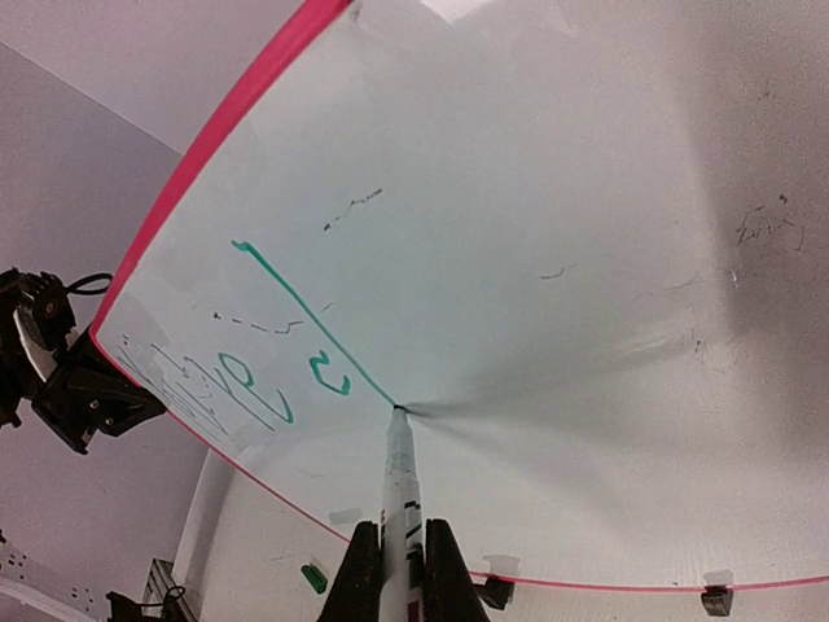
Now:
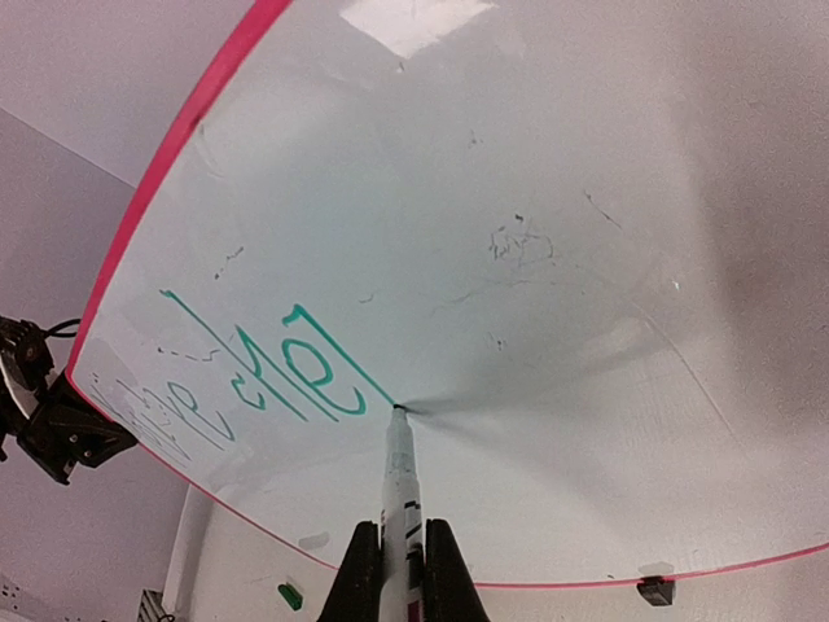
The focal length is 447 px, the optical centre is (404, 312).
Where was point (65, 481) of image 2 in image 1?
[83, 450]
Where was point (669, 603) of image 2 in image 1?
[726, 614]
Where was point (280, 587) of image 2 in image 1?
[303, 568]
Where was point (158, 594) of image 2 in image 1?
[169, 563]
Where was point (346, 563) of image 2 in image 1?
on the gripper
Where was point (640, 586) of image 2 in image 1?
[704, 595]
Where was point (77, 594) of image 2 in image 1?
[86, 561]
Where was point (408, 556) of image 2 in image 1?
on the gripper
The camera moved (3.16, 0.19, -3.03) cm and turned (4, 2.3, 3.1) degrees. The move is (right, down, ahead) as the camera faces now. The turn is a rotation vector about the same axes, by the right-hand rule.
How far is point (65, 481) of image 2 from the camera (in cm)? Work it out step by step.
Same point in image 1: (83, 450)
Lens distortion: too large to triangulate
Estimated depth ~ 29.2 cm
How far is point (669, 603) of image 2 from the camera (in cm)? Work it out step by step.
Same point in image 1: (726, 614)
Lens distortion: too large to triangulate
Estimated depth ~ 19.5 cm
